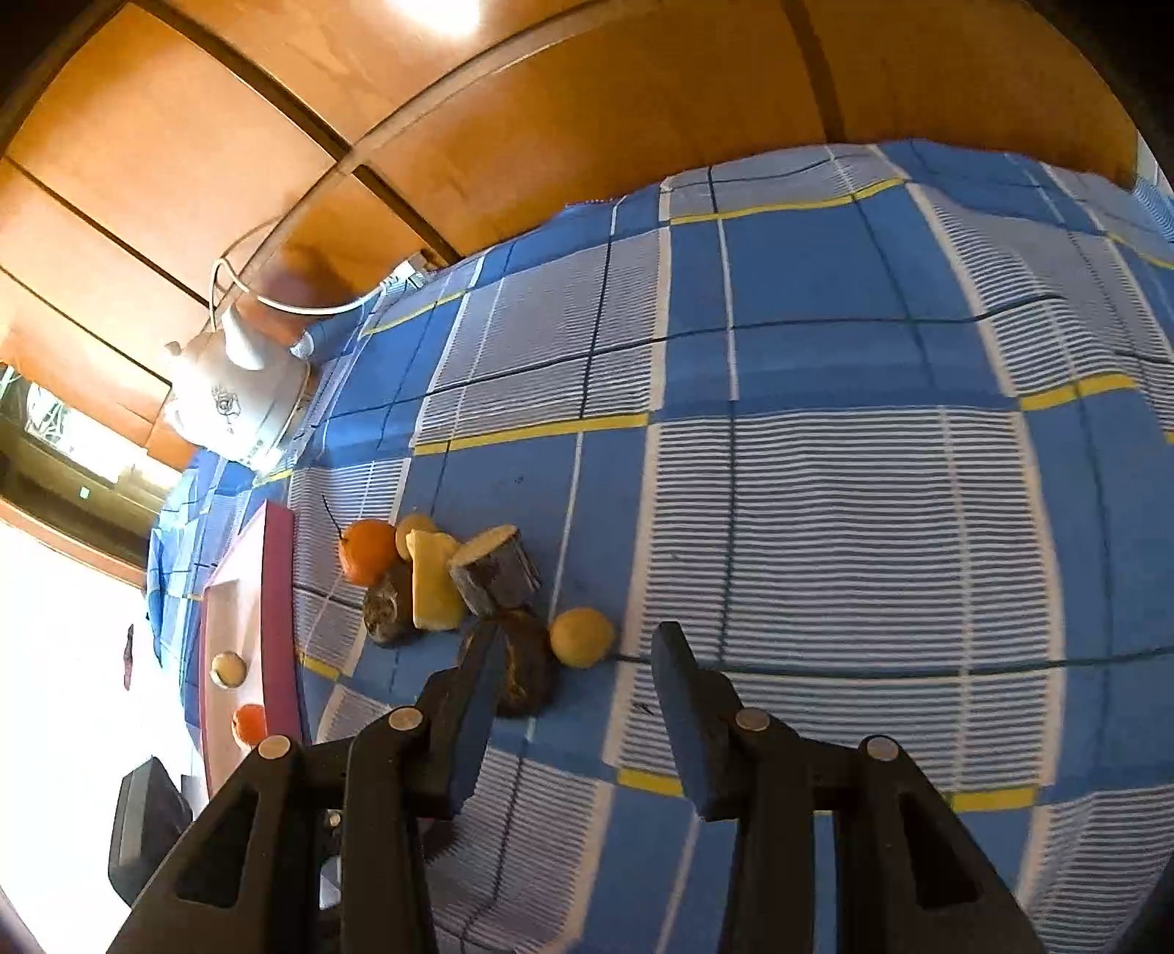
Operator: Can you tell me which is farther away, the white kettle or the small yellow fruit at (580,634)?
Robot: the white kettle
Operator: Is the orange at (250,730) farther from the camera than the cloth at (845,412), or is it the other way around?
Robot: the orange
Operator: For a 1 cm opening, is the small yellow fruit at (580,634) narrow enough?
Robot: no
